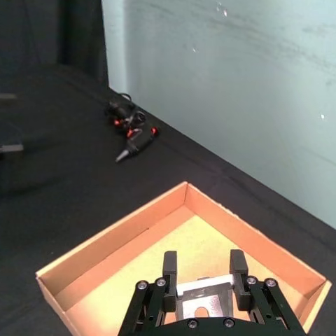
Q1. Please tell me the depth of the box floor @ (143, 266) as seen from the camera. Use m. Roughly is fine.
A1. 0.30

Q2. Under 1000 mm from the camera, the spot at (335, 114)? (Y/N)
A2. Y

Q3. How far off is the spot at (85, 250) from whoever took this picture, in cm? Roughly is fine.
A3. 28

